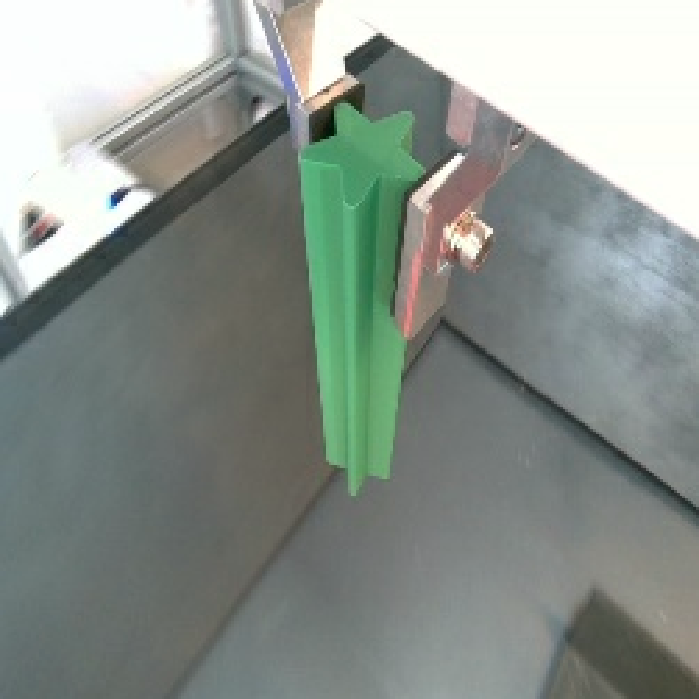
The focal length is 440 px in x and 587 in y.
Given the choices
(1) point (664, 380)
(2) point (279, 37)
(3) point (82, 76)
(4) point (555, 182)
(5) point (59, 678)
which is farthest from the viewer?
(3) point (82, 76)

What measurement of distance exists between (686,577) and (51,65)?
85.8 cm

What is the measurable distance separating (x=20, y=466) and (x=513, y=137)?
1.006ft

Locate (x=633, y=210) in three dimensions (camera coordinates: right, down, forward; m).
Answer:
(0.256, -0.094, 0.394)

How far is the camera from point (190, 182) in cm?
33.7

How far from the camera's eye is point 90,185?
1.593 ft

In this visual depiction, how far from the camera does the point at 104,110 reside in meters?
0.682

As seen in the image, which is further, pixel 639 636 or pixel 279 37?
pixel 639 636

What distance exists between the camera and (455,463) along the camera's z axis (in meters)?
0.407

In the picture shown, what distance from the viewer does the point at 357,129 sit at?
127mm

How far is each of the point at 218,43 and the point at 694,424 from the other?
859mm

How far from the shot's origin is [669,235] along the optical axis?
15.04 inches

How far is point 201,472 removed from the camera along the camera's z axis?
0.327 m

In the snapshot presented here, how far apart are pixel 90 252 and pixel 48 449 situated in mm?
116

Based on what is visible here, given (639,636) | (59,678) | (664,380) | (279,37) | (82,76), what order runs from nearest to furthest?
1. (279,37)
2. (59,678)
3. (639,636)
4. (664,380)
5. (82,76)

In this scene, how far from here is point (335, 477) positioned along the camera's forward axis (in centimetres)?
39.9

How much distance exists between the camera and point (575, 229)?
0.417 metres

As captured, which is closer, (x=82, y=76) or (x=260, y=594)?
(x=260, y=594)

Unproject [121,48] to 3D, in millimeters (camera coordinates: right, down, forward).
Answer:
(-359, -355, 674)

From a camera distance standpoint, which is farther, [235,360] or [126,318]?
[235,360]

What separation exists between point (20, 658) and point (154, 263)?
0.671 feet

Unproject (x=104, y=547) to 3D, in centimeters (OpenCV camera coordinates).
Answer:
(-16.5, 10.0, 28.8)

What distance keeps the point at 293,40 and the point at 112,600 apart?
0.297m
